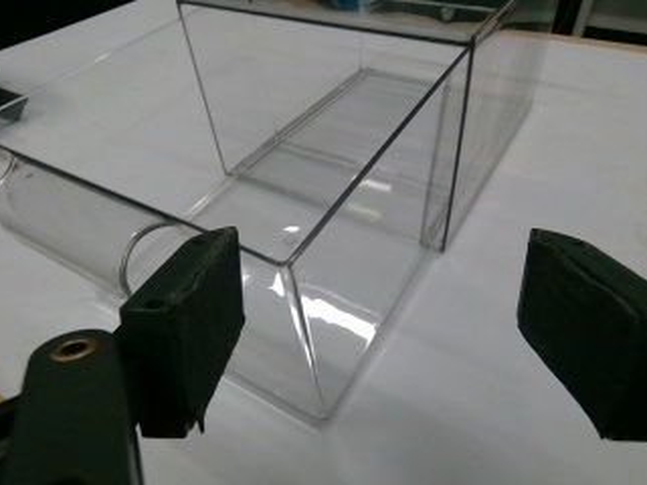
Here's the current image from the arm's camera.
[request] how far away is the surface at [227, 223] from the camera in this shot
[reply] 0.268 metres
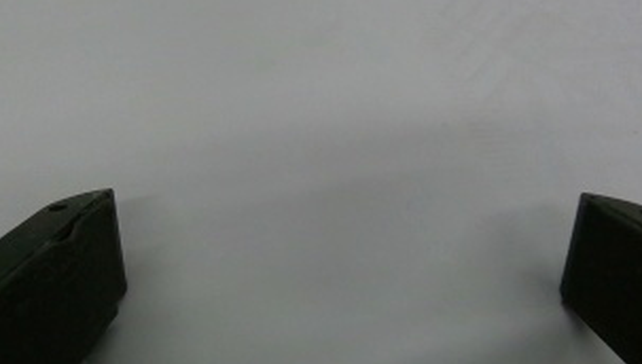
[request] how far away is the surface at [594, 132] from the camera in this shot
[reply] 0.132 metres
